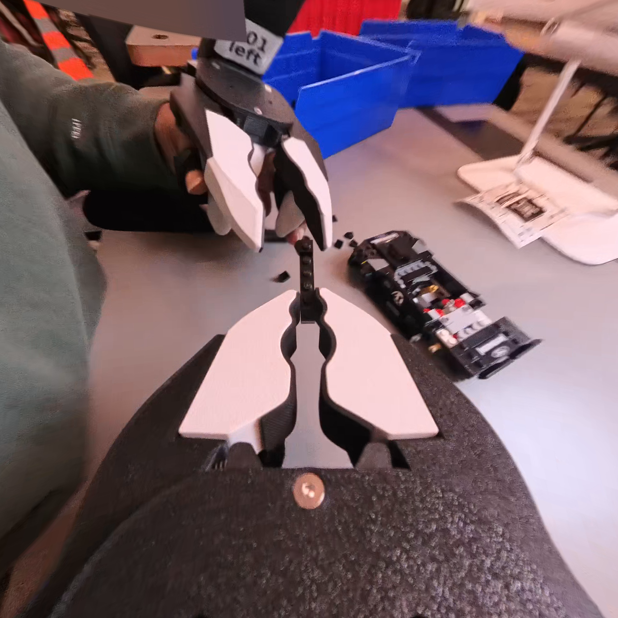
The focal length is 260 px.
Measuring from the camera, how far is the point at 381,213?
332mm

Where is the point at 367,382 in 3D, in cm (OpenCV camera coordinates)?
(1.7, 2.2, 7.7)

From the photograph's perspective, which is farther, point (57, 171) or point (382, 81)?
point (382, 81)

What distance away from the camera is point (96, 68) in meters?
2.568

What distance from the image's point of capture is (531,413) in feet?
0.635

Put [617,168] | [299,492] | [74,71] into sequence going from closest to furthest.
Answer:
[299,492] → [74,71] → [617,168]

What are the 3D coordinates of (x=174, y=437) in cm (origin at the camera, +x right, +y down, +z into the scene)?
(-3.3, 3.1, 6.3)

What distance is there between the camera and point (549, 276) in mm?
279

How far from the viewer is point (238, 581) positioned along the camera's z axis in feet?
0.129

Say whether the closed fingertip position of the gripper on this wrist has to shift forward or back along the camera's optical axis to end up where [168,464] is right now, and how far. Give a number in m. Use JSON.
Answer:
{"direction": "back", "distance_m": 0.087}

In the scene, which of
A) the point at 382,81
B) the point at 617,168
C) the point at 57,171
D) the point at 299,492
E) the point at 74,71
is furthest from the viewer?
the point at 617,168

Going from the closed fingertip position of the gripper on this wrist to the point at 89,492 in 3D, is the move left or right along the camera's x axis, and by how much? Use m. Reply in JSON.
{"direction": "left", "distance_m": 0.044}

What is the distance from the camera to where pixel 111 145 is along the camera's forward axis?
247 millimetres

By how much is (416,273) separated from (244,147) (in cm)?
17.1

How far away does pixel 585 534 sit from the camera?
0.153 metres

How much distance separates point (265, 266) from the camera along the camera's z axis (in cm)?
26.9

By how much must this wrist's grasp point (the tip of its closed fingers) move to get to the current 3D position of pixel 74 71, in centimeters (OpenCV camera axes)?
(-136.8, -137.7, 136.7)

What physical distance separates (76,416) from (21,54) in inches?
13.31

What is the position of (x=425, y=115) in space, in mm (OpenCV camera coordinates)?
(241, -401, 538)

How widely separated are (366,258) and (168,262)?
20.1cm

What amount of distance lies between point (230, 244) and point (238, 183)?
151 millimetres

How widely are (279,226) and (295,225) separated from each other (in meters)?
0.022

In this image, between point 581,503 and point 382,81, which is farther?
point 382,81

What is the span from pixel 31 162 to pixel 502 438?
0.374m

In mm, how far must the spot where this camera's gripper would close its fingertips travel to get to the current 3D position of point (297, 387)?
86

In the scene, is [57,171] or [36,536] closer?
[36,536]

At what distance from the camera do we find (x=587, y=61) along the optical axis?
0.258m
